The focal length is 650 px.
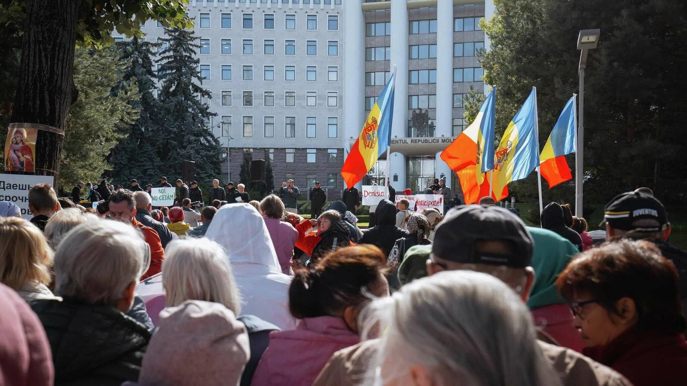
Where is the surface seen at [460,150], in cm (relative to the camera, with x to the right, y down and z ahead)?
(244, -89, 1352)

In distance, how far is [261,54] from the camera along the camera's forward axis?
5906 cm

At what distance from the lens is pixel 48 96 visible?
24.5ft

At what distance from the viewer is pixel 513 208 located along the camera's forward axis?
858cm

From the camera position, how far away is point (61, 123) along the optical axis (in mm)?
7684

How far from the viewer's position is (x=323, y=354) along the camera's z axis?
2.55 meters

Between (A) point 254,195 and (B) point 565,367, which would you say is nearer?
(B) point 565,367

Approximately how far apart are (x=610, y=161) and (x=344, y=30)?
36.9m

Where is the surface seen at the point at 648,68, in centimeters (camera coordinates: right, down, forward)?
(1056, -432, 2239)

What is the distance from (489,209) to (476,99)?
98.9ft

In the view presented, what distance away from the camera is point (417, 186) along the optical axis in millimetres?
55062

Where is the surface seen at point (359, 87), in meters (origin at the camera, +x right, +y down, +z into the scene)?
(1.37, -8.97, 55.12)

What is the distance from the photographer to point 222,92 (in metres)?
58.8

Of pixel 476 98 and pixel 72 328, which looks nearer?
pixel 72 328

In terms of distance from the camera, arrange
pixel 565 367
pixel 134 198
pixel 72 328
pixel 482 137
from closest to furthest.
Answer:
pixel 565 367 < pixel 72 328 < pixel 134 198 < pixel 482 137

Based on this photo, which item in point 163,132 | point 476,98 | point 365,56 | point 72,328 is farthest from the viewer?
point 365,56

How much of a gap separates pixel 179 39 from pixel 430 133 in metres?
21.3

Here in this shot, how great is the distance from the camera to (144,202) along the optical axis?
24.6 feet

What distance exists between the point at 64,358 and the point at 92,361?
9 cm

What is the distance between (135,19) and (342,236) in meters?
4.39

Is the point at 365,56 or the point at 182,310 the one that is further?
the point at 365,56

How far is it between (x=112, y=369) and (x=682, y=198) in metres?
26.3

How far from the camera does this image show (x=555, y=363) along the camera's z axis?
1741 millimetres
